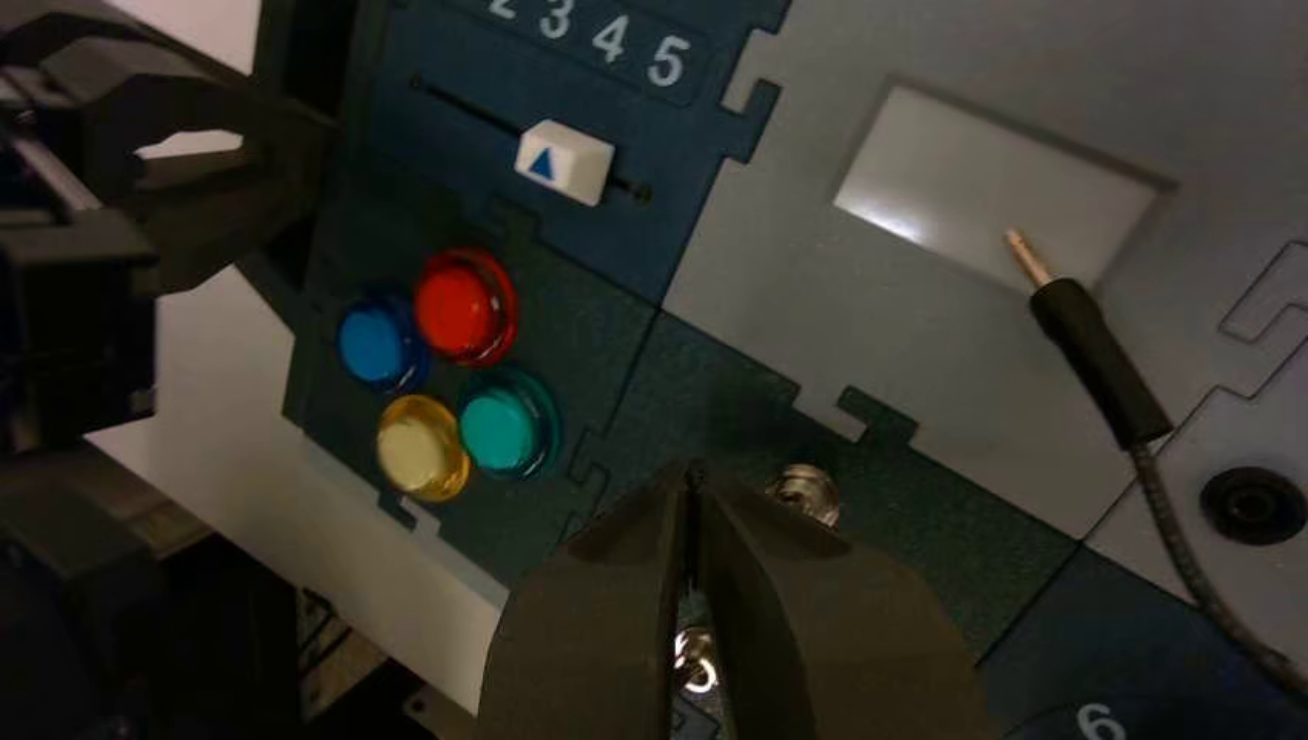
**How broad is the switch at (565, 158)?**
about 1.4 cm

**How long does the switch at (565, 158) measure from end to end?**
about 2.0 cm

